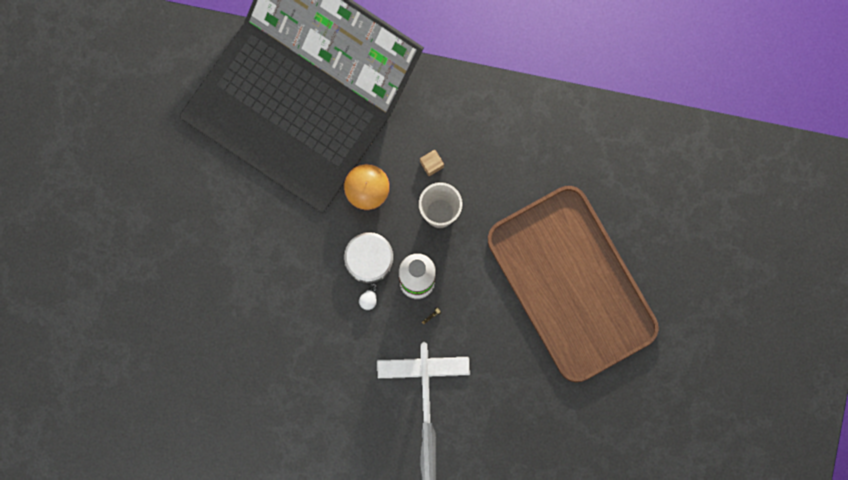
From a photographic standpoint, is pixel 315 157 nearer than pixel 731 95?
Yes

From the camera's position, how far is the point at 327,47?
4.544 metres

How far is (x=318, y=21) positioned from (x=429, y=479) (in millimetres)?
879

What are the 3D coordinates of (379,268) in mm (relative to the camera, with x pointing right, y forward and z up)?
(-78, 4517, -50)

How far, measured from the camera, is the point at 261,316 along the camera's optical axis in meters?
4.539

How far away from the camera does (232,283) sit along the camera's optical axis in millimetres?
4547

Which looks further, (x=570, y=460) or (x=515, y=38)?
(x=515, y=38)

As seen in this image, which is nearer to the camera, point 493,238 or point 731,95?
point 493,238

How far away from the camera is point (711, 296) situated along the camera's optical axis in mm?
4547

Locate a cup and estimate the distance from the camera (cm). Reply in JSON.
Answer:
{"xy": [440, 204], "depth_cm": 456.6}

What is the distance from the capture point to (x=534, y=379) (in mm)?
4524

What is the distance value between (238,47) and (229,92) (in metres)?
0.083

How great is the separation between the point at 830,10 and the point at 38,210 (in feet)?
6.208

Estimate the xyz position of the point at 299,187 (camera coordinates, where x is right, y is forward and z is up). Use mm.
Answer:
(-220, 4562, 93)

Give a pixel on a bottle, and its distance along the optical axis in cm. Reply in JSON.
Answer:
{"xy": [417, 276], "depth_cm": 437.8}

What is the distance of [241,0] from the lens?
5547mm

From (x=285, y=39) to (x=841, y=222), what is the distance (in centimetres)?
103.7

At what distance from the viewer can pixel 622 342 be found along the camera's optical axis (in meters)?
4.531

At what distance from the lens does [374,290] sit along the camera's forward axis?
4.528 meters
